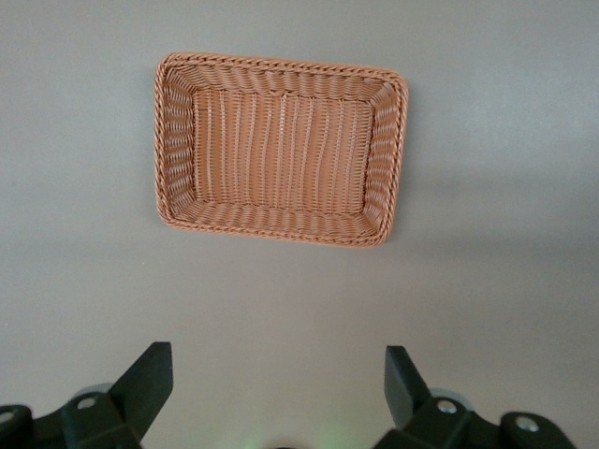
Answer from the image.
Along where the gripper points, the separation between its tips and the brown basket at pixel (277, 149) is 0.409 meters.
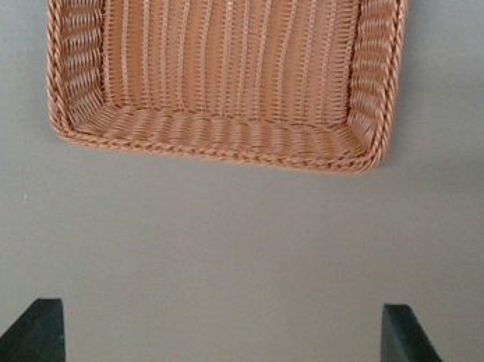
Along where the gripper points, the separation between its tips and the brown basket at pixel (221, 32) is 0.428 meters.
